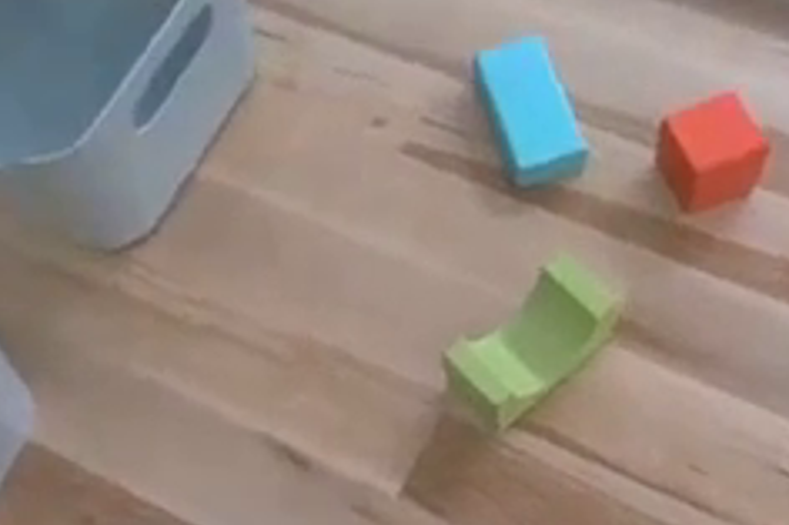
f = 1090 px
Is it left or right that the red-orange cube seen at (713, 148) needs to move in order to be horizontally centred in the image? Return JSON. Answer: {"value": "left"}
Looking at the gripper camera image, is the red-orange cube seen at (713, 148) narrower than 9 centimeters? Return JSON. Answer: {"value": true}
